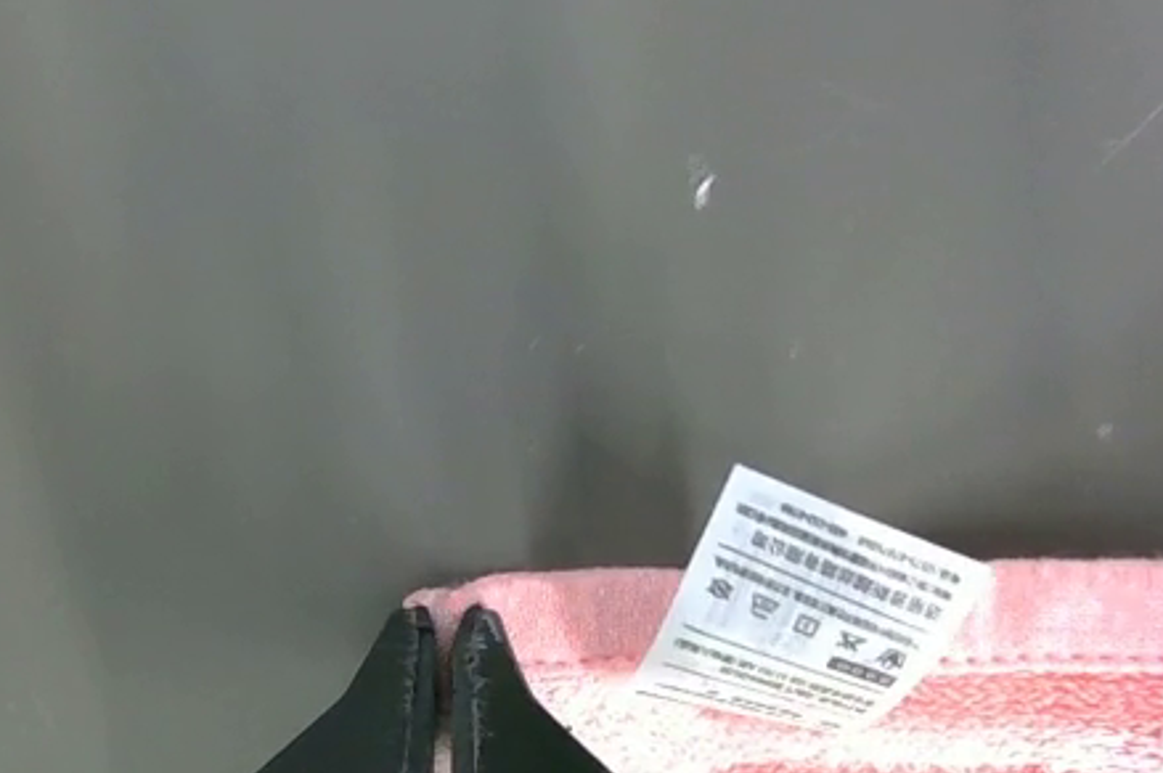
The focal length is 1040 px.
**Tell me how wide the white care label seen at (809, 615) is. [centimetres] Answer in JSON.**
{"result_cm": 3.9}

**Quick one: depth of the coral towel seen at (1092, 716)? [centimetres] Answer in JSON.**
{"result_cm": 15.5}

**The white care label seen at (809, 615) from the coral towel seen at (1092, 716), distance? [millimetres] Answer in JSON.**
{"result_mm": 47}

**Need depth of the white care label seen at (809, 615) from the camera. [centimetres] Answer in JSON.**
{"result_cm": 15.2}

